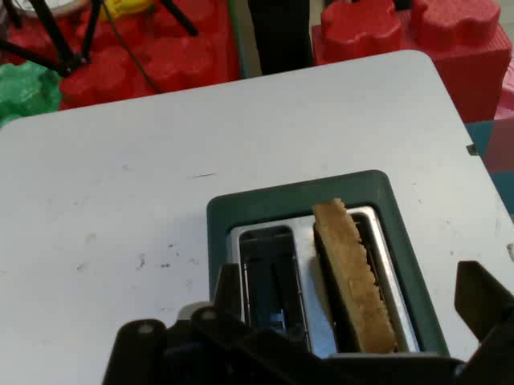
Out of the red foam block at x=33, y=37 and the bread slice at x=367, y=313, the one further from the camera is the red foam block.
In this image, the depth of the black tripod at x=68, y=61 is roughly 84.9 cm.
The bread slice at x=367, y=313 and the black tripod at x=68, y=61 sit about 78.7 cm from each other.
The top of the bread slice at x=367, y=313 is 21.3 cm above the table.
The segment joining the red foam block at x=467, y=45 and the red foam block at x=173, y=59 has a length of 49.0 cm.
